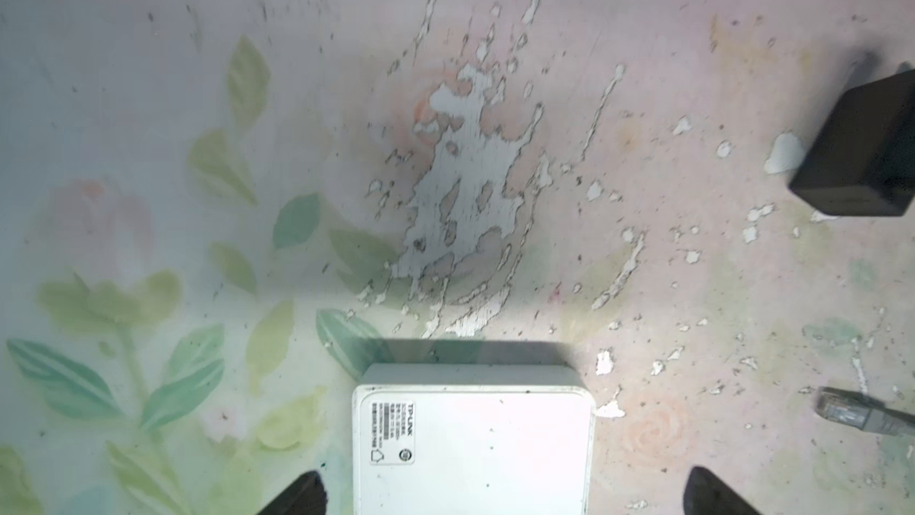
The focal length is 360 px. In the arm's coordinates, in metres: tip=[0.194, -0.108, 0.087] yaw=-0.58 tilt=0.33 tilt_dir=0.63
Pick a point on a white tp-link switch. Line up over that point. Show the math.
White tp-link switch: at (474, 460)
Spot straight below the gripper: (479, 372)
Offset right in the picture ≈ -0.003 m
Offset up in the picture ≈ -0.034 m
Picture right, in the arm's axes = (cos(yaw), sin(yaw)) = (cos(-0.58), sin(-0.58)) = (0.836, -0.548)
Picture up, in the arm's axes = (-sin(yaw), cos(yaw)) = (0.548, 0.836)
Move = offset right × picture right + offset up × picture up = -0.003 × (0.836, -0.548) + (-0.034) × (0.548, 0.836) = (-0.021, -0.027) m
Goal = tip + move = (0.194, -0.108) + (-0.021, -0.027) = (0.173, -0.135) m
Distance to move = √((-0.021)² + (-0.027)²) = 0.034 m
Lined up already (within 0.02 m)? 0.034 ≥ 0.02, so no
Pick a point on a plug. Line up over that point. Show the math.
Plug: at (838, 407)
Spot straight below the gripper: (479, 372)
Offset right in the picture ≈ 0.187 m
Offset up in the picture ≈ -0.028 m
Picture right, in the arm's axes = (cos(yaw), sin(yaw)) = (cos(-0.58), sin(-0.58)) = (0.836, -0.548)
Picture up, in the arm's axes = (-sin(yaw), cos(yaw)) = (0.548, 0.836)
Move = offset right × picture right + offset up × picture up = 0.187 × (0.836, -0.548) + (-0.028) × (0.548, 0.836) = (0.141, -0.126) m
Goal = tip + move = (0.194, -0.108) + (0.141, -0.126) = (0.335, -0.234) m
Distance to move = √(0.141² + (-0.126)²) = 0.189 m
Lined up already (within 0.02 m)? 0.189 ≥ 0.02, so no
